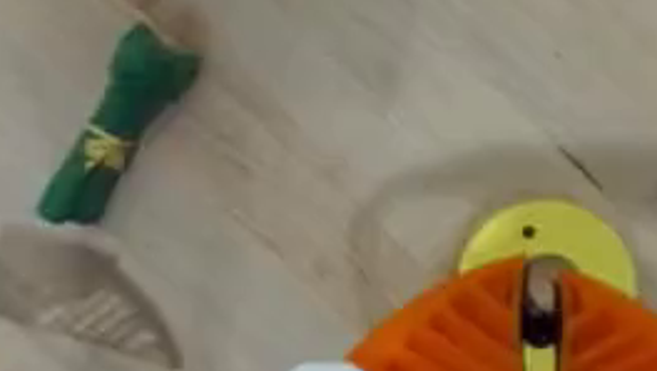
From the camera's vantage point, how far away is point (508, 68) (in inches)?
17.76

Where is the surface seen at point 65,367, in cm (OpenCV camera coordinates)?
(-12.5, 9.0, 47.7)

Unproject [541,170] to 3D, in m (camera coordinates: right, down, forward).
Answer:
(0.107, -0.008, 0.450)

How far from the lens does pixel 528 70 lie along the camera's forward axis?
0.450 meters

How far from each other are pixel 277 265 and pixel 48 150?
121 mm

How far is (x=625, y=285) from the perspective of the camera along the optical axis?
43.3 cm

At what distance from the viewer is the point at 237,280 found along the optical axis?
0.467 meters

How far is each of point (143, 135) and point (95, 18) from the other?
60 mm

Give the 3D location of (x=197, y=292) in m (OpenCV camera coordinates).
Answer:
(-0.062, 0.053, 0.469)

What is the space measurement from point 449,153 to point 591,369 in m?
0.299

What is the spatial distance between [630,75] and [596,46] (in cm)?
2.3

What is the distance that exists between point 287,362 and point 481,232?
0.117m

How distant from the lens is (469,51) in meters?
0.453

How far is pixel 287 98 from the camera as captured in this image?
1.520 feet

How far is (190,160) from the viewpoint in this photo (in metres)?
0.469

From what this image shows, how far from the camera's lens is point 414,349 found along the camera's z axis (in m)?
0.169

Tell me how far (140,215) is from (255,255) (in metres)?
0.058

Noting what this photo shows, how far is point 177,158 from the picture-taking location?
46.9 centimetres
